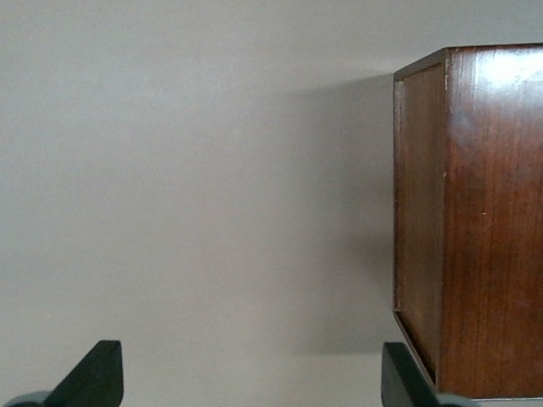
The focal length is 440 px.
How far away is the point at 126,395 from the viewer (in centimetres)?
69.5

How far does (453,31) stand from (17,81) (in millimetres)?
599

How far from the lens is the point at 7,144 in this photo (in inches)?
24.94

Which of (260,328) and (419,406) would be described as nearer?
(419,406)

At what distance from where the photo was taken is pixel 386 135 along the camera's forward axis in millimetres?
603

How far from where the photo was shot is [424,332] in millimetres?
488

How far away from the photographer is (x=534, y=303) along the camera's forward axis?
0.42m

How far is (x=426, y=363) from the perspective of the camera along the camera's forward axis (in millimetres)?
484

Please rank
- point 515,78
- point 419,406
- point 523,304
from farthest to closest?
point 523,304 > point 515,78 > point 419,406

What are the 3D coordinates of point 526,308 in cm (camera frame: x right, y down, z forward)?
(24.5, 10.1, 41.8)

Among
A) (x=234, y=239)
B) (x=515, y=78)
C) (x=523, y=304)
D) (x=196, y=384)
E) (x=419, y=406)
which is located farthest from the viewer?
(x=196, y=384)

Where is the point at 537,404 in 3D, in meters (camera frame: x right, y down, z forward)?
(0.405, 0.305, 0.662)

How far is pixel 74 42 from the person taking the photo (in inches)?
23.76

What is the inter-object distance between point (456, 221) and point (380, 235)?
0.736ft

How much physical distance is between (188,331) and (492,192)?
1.544 ft

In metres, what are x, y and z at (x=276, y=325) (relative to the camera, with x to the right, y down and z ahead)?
(0.008, 0.182, 0.661)

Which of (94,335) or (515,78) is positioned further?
(94,335)

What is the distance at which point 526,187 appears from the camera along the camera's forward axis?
0.40 meters

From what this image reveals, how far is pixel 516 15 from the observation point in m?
0.57

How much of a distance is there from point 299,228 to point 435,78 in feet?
0.95

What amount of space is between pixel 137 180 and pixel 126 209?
4.6 cm

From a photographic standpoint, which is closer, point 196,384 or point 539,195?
point 539,195

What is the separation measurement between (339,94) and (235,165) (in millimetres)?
174
